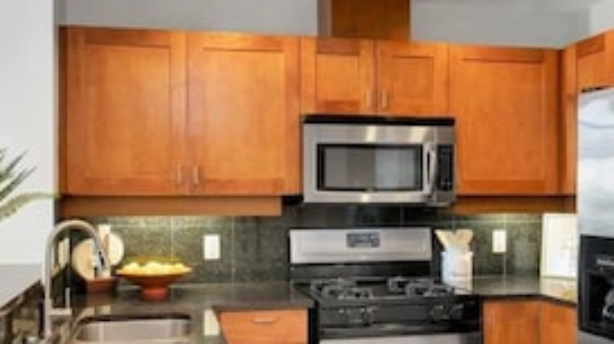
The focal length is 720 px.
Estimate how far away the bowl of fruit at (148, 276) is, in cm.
335.5
